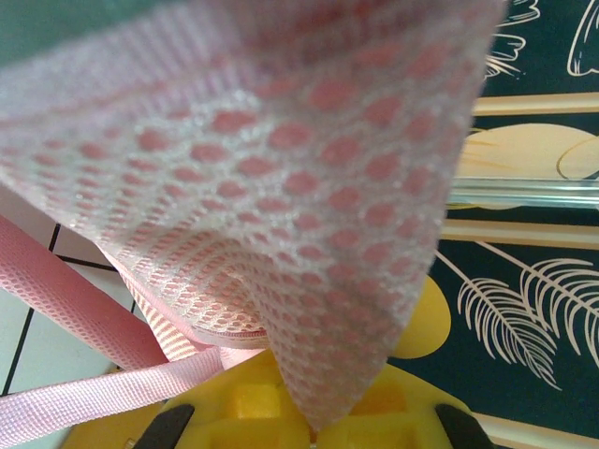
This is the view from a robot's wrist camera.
the spot at pixel (499,117) camera range (cm): 52.9
camera range to the spot at pixel (556,64) (cm): 42.0
the spot at pixel (545,308) distance to camera (cm): 65.2
the spot at pixel (560,290) z-depth (cm): 65.1
estimated 3D distance, the spot at pixel (458,372) to the spot at pixel (556,64) (cm): 51.8
camera-to-spot at pixel (458,372) distance (cm): 67.1
the spot at pixel (591,204) z-depth (cm): 65.5
the spot at pixel (435,324) depth (from camera) (cm): 70.6
